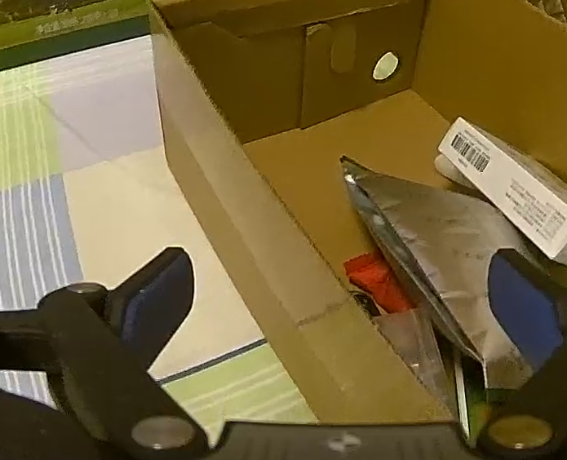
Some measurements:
Q: I'd like the distance from the camera to the spot at (373, 204).
A: 12.8 inches
Q: Give the depth of the spot at (498, 73) relative to the camera.
A: 14.9 inches
Q: camera to the spot at (217, 8) longer than camera to the spot at (190, 232)?
A: no
Q: does the spot at (215, 347) sit closer to the lens than the spot at (5, 205) does
A: yes
